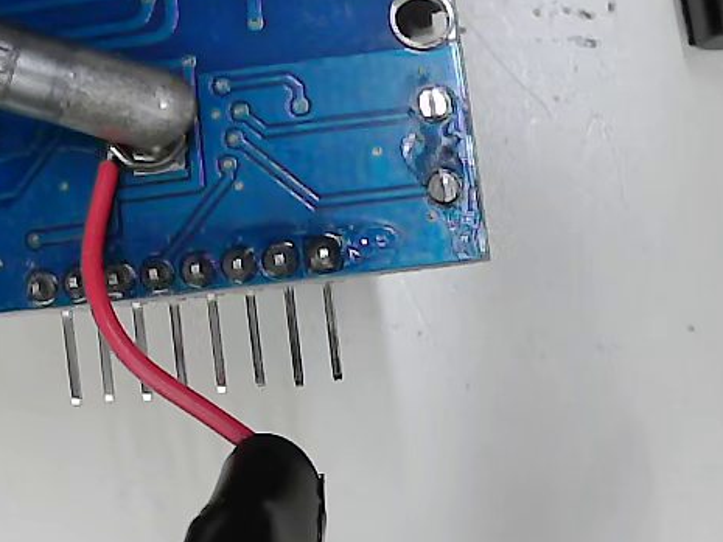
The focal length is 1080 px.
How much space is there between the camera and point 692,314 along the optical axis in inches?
8.26

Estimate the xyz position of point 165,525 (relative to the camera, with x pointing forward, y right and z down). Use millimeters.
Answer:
(209, -40, 52)

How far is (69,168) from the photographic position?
133 millimetres

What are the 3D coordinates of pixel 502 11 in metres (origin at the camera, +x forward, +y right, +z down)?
(0.214, 0.029, -0.053)

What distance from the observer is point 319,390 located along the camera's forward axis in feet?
0.69

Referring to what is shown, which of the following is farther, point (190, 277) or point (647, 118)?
point (647, 118)

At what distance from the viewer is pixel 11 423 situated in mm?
210

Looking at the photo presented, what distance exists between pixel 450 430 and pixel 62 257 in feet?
0.33

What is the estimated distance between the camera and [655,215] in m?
0.21

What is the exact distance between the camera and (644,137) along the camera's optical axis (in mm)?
212

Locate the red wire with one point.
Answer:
(104, 303)

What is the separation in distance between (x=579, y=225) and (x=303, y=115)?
93 mm

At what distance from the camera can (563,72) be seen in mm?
213

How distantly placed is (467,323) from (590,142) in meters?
0.04

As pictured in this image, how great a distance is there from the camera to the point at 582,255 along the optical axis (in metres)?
0.21

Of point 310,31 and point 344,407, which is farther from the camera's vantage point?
point 344,407

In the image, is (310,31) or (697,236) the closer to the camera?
(310,31)

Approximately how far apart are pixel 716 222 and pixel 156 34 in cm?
12.7
